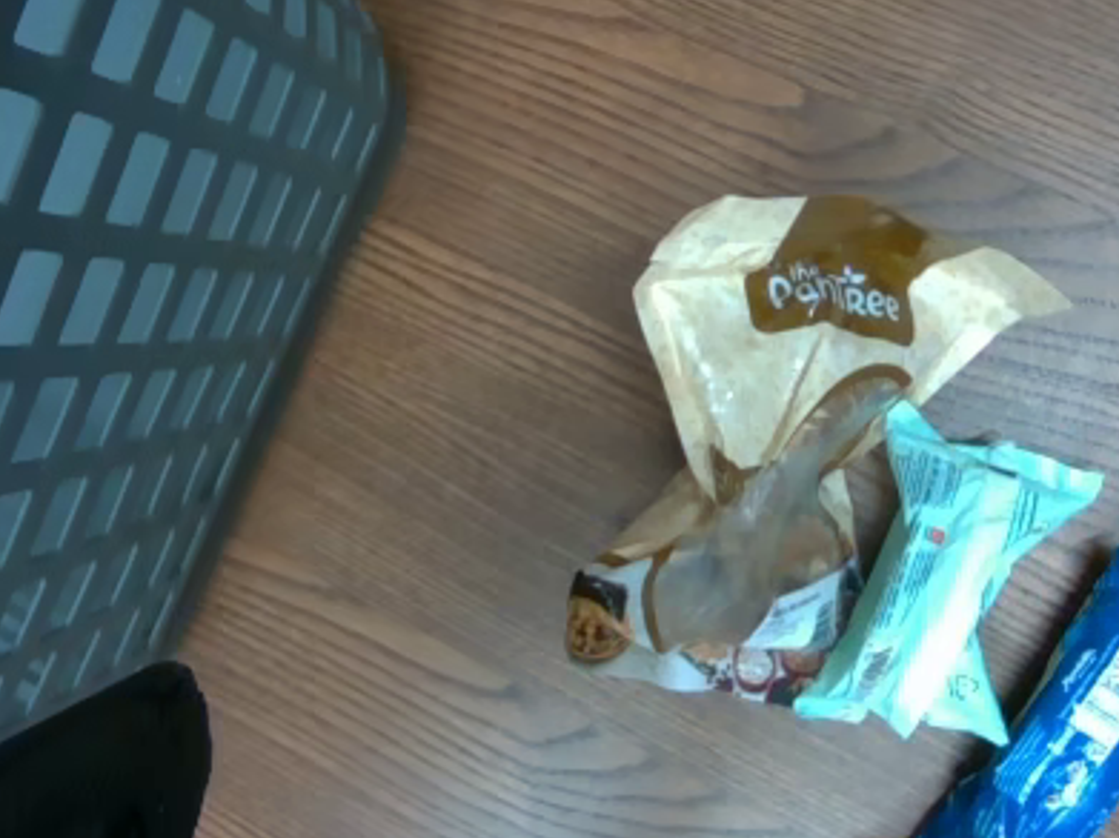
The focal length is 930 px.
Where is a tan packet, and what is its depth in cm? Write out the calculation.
Position in the image: (817, 313)
Edges: (598, 665), (901, 217)
Size in the image = √((901 - 598)² + (665 - 217)²) = 541 px
True size ≈ 18.6 cm
Depth = focal length × true size / size in the image = 930 × 18.6 / 541 = 32.0 cm
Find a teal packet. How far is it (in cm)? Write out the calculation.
Position in the image: (988, 493)
Edges: (893, 727), (996, 444)
Size in the image = √((996 - 893)² + (727 - 444)²) = 301 px
True size ≈ 11.2 cm
Depth = focal length × true size / size in the image = 930 × 11.2 / 301 = 34.6 cm
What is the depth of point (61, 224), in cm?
22.7
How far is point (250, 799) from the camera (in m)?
0.43
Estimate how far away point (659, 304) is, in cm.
29.7
